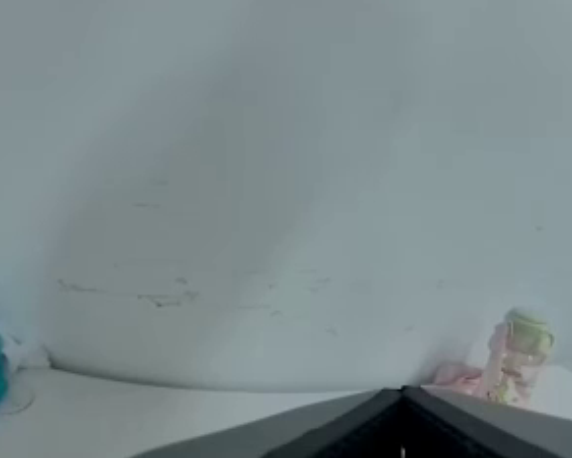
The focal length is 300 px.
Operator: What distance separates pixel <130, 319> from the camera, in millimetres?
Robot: 396 mm
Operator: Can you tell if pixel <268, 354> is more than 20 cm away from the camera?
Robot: Yep
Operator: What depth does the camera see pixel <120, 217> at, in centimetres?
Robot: 38 cm
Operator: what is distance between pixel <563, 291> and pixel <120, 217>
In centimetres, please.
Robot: 81 cm
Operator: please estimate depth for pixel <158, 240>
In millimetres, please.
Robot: 385 mm
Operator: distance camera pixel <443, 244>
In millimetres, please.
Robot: 411 mm
